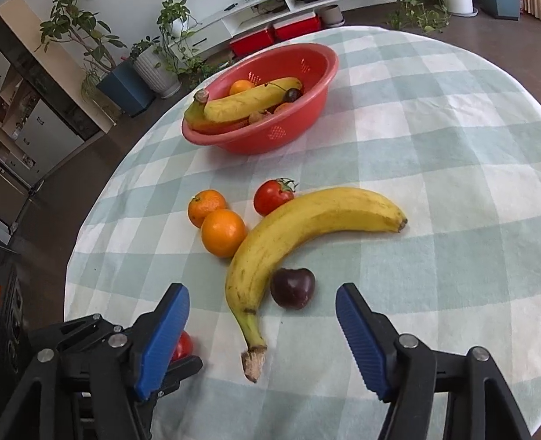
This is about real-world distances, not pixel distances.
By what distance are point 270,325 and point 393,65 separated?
0.334 metres

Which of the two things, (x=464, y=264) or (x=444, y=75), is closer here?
(x=464, y=264)

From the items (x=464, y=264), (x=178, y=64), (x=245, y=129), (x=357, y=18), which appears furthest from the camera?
(x=178, y=64)

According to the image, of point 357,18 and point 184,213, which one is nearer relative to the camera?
point 184,213

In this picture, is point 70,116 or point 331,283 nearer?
point 331,283

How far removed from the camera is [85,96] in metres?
2.233

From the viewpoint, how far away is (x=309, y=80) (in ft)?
1.018

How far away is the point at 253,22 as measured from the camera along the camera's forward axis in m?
1.663

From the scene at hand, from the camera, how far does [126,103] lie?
7.177 feet

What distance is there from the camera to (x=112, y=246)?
0.326 m

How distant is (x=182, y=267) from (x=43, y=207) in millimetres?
3816

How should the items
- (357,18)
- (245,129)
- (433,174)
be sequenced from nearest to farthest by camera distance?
(433,174) < (245,129) < (357,18)

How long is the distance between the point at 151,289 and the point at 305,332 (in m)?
0.169

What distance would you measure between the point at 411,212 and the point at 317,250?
7.6 centimetres

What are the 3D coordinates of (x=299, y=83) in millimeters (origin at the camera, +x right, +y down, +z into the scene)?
(39, -178, 318)

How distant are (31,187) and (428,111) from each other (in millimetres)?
5768

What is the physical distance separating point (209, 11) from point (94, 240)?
226.1 cm

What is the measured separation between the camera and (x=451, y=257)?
14.6 centimetres

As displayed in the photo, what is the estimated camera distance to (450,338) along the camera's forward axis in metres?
0.121

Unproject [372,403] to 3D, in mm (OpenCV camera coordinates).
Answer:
(60, 107, 121)

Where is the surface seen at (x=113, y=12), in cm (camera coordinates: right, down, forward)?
(-143.8, -193.5, 160.7)

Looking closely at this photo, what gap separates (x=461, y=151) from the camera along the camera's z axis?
0.590ft

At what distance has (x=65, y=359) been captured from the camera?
0.199 ft
